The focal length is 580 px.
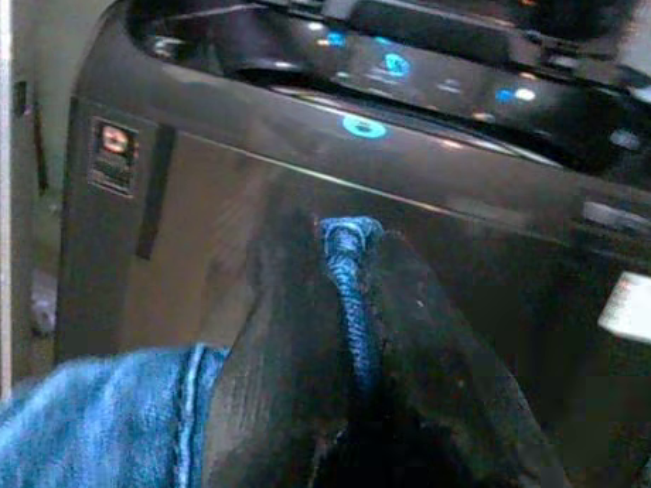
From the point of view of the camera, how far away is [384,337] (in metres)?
0.068

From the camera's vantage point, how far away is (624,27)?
60.2 cm

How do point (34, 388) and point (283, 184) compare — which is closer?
point (34, 388)

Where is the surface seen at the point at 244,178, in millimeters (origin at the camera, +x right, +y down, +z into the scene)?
(-61, -49, 424)

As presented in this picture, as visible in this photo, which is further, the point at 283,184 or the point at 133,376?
the point at 283,184

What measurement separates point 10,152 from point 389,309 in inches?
17.79

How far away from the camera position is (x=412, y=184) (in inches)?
15.85

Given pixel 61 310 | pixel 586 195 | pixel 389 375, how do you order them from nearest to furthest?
pixel 389 375
pixel 586 195
pixel 61 310

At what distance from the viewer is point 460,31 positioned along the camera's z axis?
621 millimetres

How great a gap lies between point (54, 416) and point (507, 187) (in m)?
0.350

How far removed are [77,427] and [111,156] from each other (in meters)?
0.386

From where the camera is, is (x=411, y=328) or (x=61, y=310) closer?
(x=411, y=328)

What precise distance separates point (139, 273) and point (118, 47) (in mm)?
181

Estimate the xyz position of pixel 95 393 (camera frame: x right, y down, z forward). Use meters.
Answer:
(-0.036, 0.024, 0.090)

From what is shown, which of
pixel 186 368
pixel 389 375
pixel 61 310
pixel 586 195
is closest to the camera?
pixel 389 375

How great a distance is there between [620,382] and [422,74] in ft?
1.142

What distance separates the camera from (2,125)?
418 mm

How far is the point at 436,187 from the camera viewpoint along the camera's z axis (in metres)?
0.400

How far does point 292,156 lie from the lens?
414 millimetres

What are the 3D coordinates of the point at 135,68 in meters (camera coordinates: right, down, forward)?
(-0.142, -0.131, 0.414)

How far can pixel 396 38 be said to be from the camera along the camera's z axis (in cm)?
62.3

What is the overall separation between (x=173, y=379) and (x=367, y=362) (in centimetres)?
3.3

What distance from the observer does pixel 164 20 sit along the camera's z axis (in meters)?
0.456
